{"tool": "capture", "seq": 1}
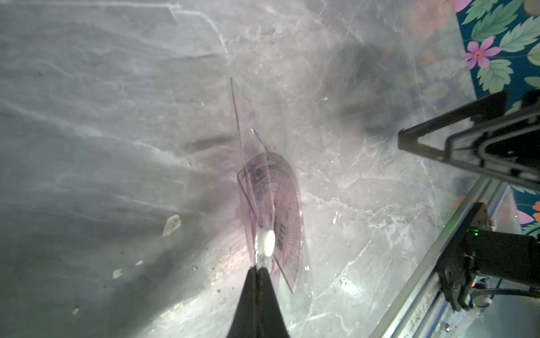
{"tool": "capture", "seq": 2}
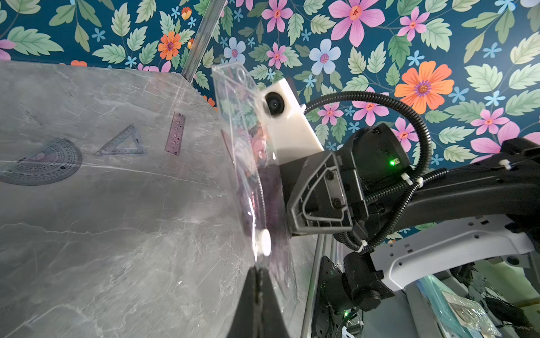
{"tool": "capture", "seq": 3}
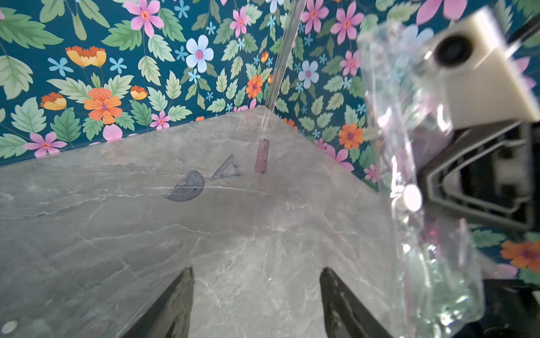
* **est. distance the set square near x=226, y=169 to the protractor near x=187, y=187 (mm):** 110
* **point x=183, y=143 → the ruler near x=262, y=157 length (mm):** 231
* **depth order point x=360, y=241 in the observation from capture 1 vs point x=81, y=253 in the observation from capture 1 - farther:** point x=360, y=241 in the observation from capture 1
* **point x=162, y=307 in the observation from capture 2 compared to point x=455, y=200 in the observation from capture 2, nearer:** point x=455, y=200 in the observation from capture 2
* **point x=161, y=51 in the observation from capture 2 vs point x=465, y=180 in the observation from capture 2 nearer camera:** point x=465, y=180 in the observation from capture 2
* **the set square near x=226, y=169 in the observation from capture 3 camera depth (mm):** 505
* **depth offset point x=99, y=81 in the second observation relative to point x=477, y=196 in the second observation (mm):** 225
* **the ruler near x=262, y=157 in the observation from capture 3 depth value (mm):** 584
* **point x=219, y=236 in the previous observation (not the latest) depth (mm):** 379
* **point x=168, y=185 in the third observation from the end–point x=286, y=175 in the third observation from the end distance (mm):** 92
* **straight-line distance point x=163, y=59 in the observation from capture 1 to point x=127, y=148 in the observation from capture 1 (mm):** 61
